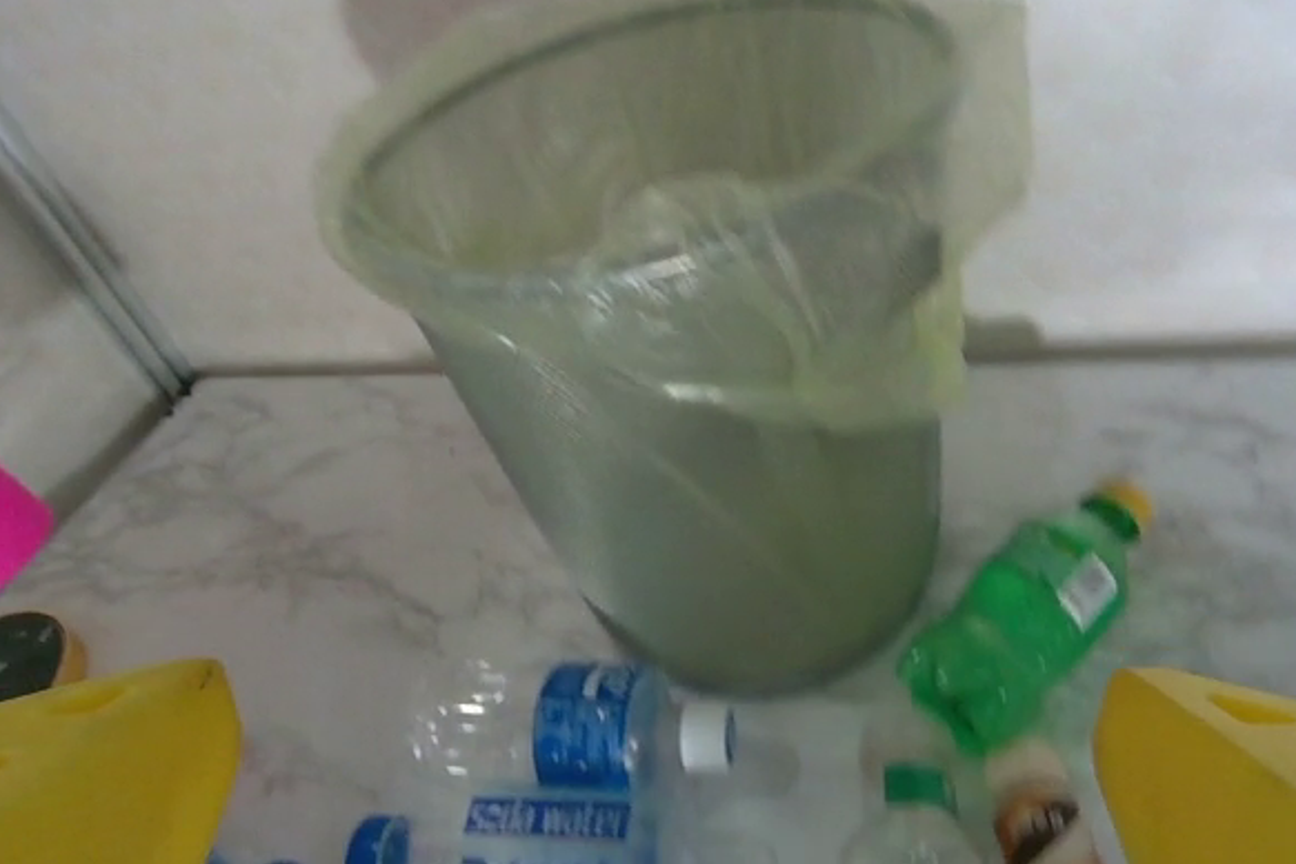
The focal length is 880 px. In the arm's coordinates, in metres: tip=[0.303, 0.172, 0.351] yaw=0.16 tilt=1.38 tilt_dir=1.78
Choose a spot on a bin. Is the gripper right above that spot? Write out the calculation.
Bin: at (708, 478)
Spot straight below the gripper: below the image
Offset right in the image ~ -0.021 m
Offset up in the image ~ 0.184 m
Image right, in the arm's axes = (cos(yaw), sin(yaw)) = (cos(0.16), sin(0.16)) = (0.987, 0.159)
Image up, in the arm's axes = (-sin(yaw), cos(yaw)) = (-0.159, 0.987)
Move = offset right * image right + offset up * image up = -0.021 * (0.987, 0.159) + 0.184 * (-0.159, 0.987) = (-0.050, 0.178) m
Goal = tip + move = (0.303, 0.172) + (-0.050, 0.178) = (0.253, 0.350) m
Distance to move = sqrt((-0.050)**2 + 0.178**2) = 0.185 m
Lined up (within 0.02 m)? 0.185 >= 0.02, so no
